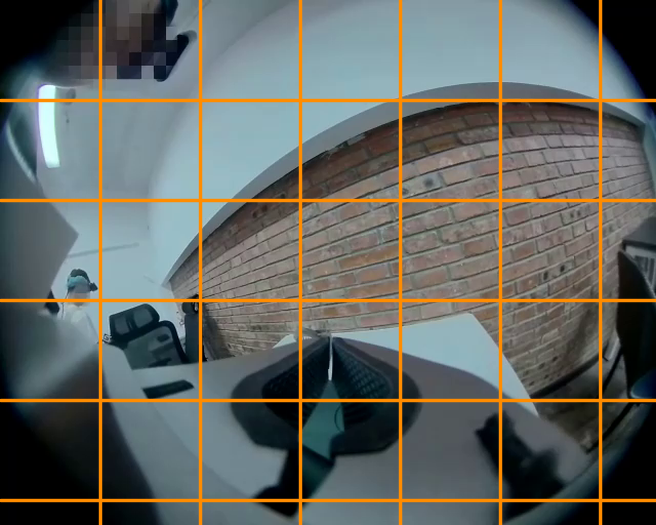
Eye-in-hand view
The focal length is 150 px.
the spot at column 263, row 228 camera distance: 70.2cm.
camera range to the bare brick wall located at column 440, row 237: 43.0cm.
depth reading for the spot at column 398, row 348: 41.7cm.
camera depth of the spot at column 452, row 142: 35.2cm.
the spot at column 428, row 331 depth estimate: 42.8cm.
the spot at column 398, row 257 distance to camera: 49.3cm.
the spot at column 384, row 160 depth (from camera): 45.4cm.
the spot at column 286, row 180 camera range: 61.2cm.
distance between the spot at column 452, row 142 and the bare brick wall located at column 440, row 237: 32.9cm.
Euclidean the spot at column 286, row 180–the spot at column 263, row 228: 24.5cm.
